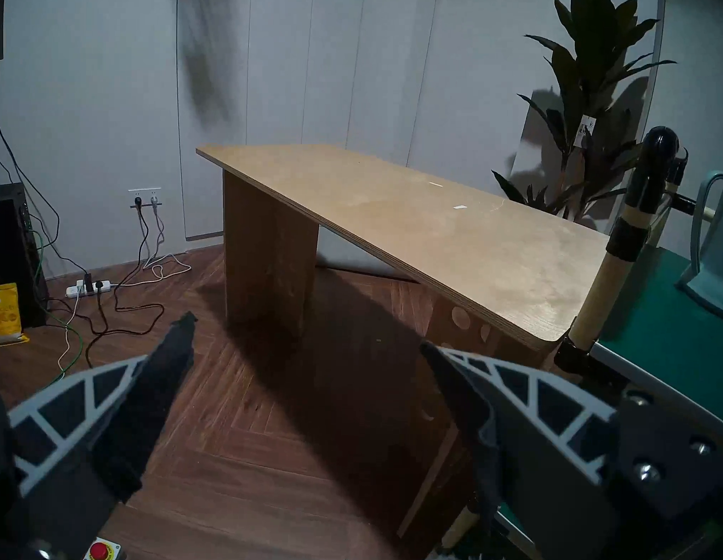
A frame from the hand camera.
What distance separates the emergency-stop button at 102,555 from pixel 230,353? Reply in plain English.
Answer:
My estimate is 0.82 m.
Let me know the depth of the emergency-stop button at 102,555. Reply in plain English.
Answer:
Roughly 0.60 m.
Could you estimate how far pixel 489,79 is from the camera? Reply in plain English.
Answer:
It's roughly 1.83 m from the lens.
In terms of distance to the camera, which is greater: pixel 196,84 or pixel 230,353? Reply in plain English.
Answer:
Pixel 196,84 is deeper.
How far away does pixel 329,75 sit from the point where this was shot? Reply in plain English.
Answer:
The camera is 2.13 m from pixel 329,75.
Pixel 45,172 is less than 0.8 m from camera, true? (Y/N)
Answer:
N
Find which of pixel 620,16 and pixel 192,223 lies farther from the camera. Reply in plain English.
Answer:
That would be pixel 192,223.
Next, the distance between pixel 489,79 and pixel 45,172. Reply in plain English.
Answer:
It comes to 2.37 m.
